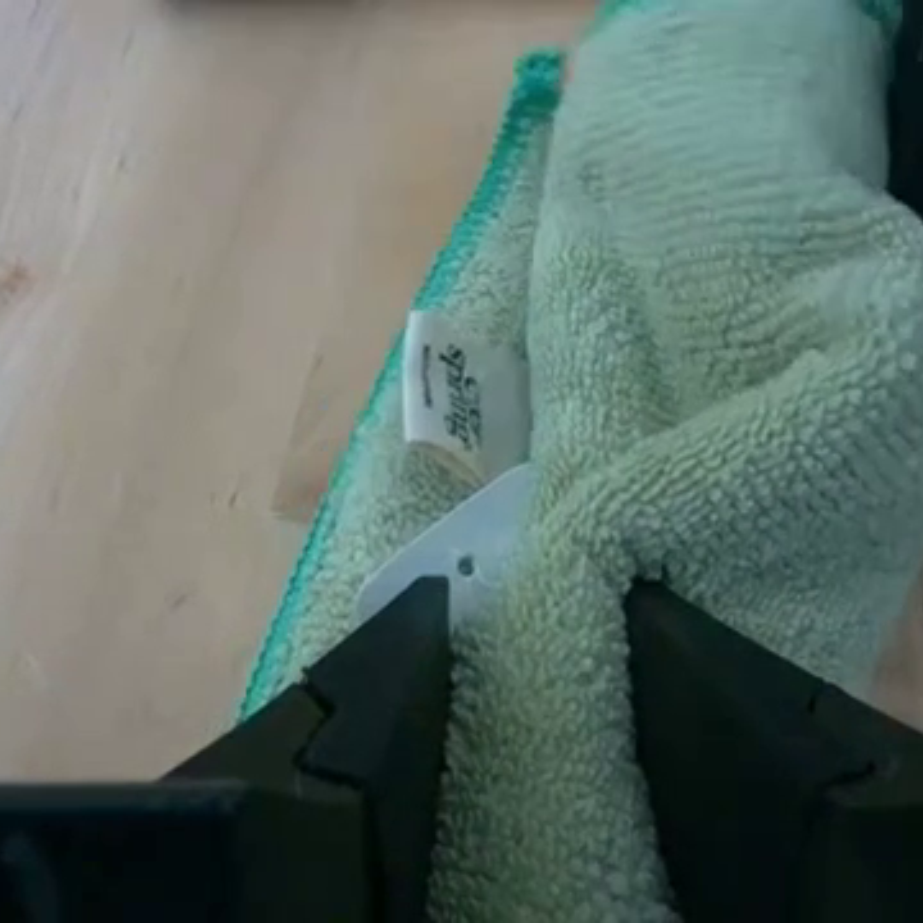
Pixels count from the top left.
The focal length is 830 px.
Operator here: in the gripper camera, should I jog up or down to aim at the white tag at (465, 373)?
I'd say up.
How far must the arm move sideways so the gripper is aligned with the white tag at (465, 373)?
Roughly 9mm left.
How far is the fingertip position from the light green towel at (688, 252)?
roughly 55mm
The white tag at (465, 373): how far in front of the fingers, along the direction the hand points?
Estimated 19mm.
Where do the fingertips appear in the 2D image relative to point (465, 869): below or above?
In the 2D image, the fingertips are above point (465, 869).
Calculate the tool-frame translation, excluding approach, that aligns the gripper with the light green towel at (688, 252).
It's 22mm right and 44mm up.
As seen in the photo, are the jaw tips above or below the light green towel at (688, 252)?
In the photo, the jaw tips are below the light green towel at (688, 252).
